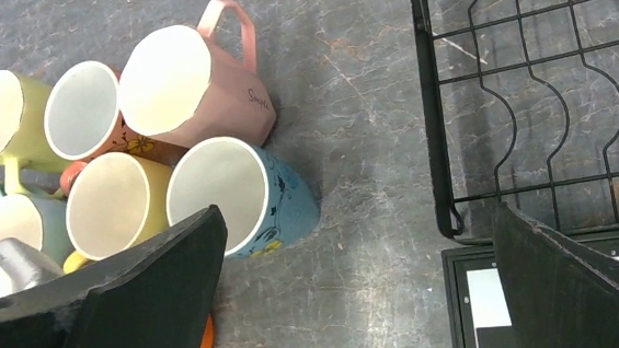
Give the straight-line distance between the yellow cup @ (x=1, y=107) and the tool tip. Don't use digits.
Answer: forty centimetres
